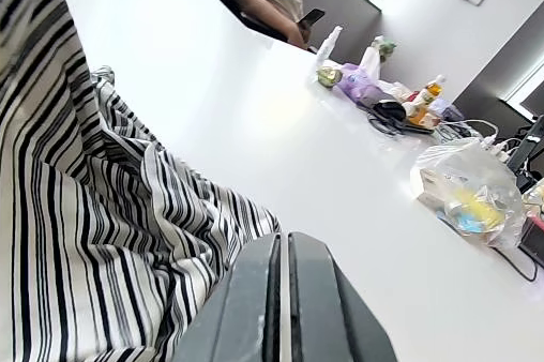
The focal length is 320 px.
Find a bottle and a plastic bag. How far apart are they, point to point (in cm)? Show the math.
Bottle: pixel (414, 108), depth ≈ 105.1 cm
Plastic bag: pixel (477, 192), depth ≈ 67.6 cm
Gap in the image plane ≈ 30.5 cm
Depth gap = 105.1 − 67.6 = 37.5 cm
Distance = √(gap in the image plane² + depth gap²) = √(30.5² + 37.5²) = 48.3 cm
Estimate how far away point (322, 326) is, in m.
0.063
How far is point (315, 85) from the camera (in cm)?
86.6
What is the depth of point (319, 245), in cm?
8.4
